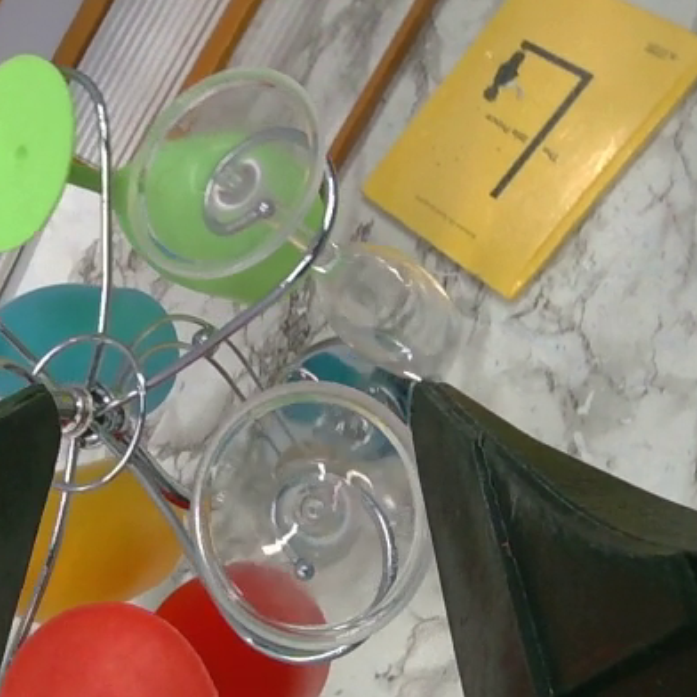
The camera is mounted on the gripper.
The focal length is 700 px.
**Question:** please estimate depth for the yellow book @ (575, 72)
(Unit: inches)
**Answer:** Around 19.5 in

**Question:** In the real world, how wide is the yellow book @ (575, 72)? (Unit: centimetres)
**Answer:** Around 14.6 cm

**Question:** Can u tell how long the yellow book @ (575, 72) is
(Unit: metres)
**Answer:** Around 0.217 m

